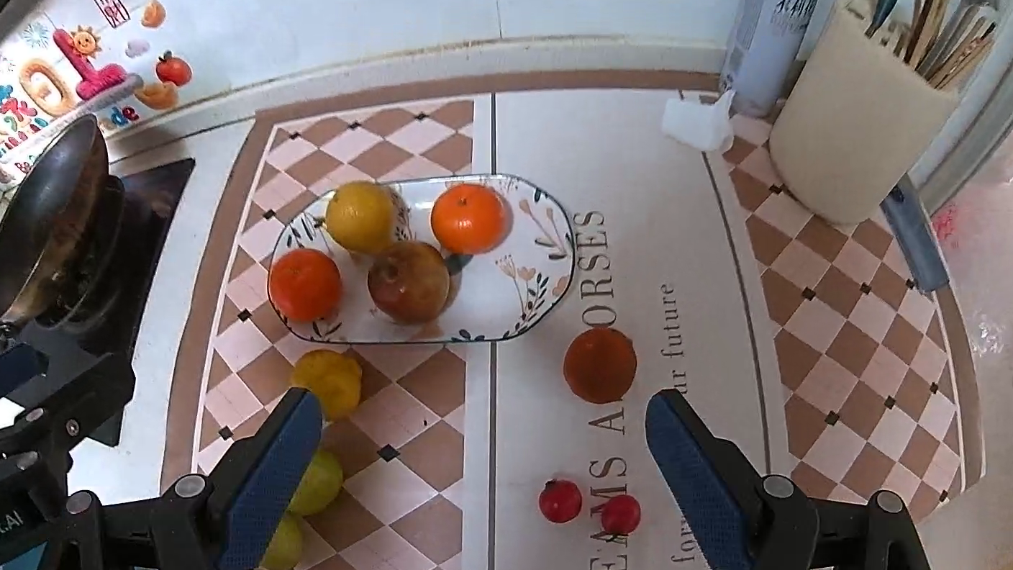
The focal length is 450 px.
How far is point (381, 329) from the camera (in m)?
0.359
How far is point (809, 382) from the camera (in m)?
0.299
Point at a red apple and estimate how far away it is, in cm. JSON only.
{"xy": [558, 501], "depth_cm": 27.3}
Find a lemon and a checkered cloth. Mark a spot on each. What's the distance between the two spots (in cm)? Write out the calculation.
Lemon: pixel (359, 216), depth ≈ 35.4 cm
Checkered cloth: pixel (850, 300), depth ≈ 32.3 cm
Gap in the image plane ≈ 46.6 cm
Depth gap = 35.4 − 32.3 = 3.1 cm
Distance = √(gap in the image plane² + depth gap²) = √(46.6² + 3.1²) = 46.7 cm
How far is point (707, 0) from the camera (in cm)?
38.6
